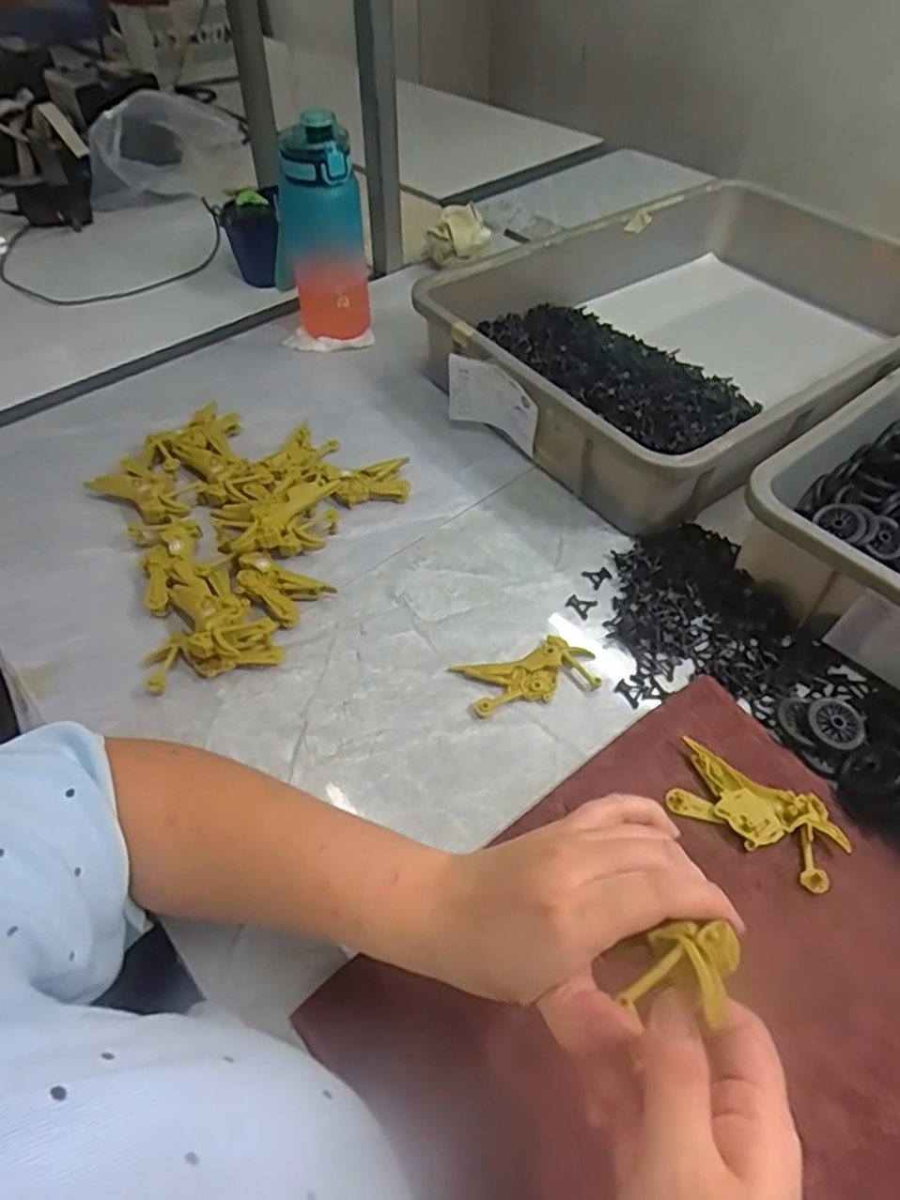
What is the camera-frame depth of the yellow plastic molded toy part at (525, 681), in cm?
49.7
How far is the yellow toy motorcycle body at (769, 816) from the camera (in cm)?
42.3
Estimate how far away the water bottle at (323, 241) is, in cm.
72.6
